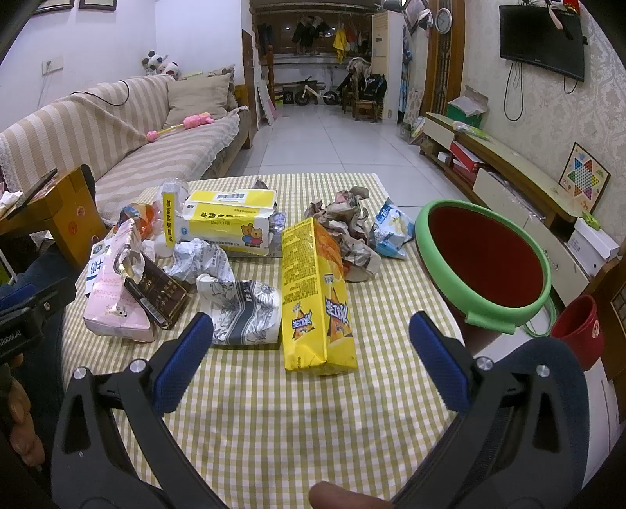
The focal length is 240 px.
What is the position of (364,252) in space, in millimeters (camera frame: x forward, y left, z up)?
(252, -56, -7)

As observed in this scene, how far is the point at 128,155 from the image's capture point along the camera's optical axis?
0.975 metres

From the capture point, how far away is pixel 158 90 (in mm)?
1147

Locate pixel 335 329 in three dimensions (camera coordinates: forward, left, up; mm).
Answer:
(168, -18, -62)

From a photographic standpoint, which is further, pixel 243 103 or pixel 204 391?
pixel 243 103

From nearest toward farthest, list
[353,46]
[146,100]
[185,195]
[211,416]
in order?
[211,416] < [185,195] < [146,100] < [353,46]

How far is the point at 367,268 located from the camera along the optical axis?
255 millimetres

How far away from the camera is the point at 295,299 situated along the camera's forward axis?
0.180m

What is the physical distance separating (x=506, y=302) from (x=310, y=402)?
15.70 inches

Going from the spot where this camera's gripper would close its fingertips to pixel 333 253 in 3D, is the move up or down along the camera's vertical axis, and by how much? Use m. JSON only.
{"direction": "up", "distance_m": 0.029}

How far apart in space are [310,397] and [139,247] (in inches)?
10.09

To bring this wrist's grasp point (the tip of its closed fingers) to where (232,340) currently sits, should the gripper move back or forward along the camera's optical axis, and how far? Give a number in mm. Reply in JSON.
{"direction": "forward", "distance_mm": 59}

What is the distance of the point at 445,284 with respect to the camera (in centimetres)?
24.5

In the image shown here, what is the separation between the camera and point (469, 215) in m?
0.370

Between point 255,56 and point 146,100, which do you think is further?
point 255,56

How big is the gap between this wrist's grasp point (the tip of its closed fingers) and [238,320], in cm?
9.7

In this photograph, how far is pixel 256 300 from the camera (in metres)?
0.194

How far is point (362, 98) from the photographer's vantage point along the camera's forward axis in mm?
2658

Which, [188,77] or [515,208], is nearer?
[515,208]

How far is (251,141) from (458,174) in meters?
1.731

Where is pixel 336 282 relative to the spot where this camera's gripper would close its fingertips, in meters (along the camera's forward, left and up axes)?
(0.079, -0.021, 0.004)

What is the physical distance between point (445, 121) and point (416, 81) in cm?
139.3

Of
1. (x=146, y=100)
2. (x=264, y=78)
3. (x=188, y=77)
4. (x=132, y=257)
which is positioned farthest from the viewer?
(x=264, y=78)

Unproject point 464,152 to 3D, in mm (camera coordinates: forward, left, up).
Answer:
(1237, -985, 599)

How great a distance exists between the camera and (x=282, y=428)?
5.94 inches

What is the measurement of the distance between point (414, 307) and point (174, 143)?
1230mm

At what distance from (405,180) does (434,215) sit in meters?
1.282
